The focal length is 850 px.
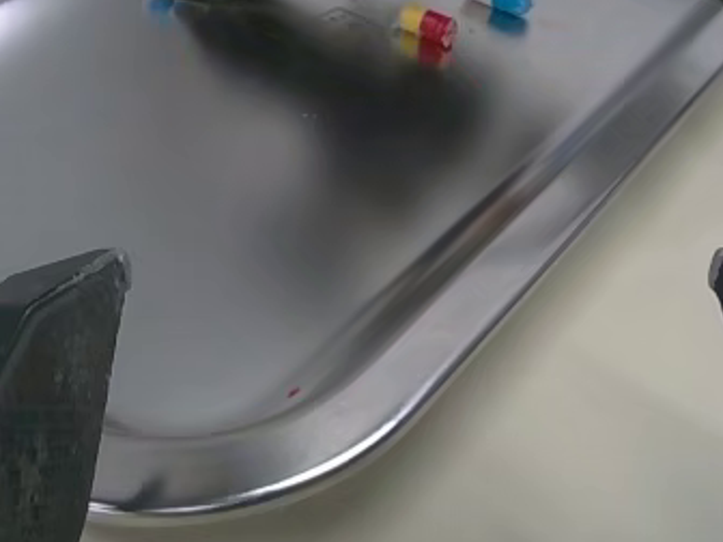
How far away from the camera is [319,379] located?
0.15m

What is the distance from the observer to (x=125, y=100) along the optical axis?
0.20 m

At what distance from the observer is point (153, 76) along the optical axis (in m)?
0.21

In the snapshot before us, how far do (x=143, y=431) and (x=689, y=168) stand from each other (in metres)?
0.14

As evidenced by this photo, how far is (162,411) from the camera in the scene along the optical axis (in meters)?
0.14

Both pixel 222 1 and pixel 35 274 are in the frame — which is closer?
pixel 35 274

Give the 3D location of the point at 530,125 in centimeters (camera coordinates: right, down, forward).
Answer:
(4.2, -3.6, 20.8)

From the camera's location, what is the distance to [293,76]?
0.22 meters

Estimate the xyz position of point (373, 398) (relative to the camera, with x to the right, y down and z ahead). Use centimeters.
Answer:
(0.2, 1.7, 12.1)

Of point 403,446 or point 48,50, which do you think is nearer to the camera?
point 403,446

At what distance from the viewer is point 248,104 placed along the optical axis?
20.5 cm

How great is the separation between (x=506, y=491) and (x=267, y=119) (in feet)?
0.35

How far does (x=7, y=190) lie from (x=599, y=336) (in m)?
0.12

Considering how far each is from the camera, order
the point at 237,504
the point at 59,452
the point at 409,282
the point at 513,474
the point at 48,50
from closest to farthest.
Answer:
the point at 59,452, the point at 237,504, the point at 513,474, the point at 409,282, the point at 48,50

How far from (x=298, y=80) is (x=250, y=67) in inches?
0.53

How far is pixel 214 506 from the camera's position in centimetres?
10.7

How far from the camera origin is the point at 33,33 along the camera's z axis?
0.724 feet

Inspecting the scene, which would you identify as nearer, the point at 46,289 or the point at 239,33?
the point at 46,289

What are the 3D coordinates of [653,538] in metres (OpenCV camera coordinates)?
(0.044, 0.040, 0.132)

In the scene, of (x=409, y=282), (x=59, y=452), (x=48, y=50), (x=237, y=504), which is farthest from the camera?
(x=48, y=50)

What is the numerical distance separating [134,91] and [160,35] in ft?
0.09

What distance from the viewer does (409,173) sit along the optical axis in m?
0.19

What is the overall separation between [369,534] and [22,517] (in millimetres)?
68
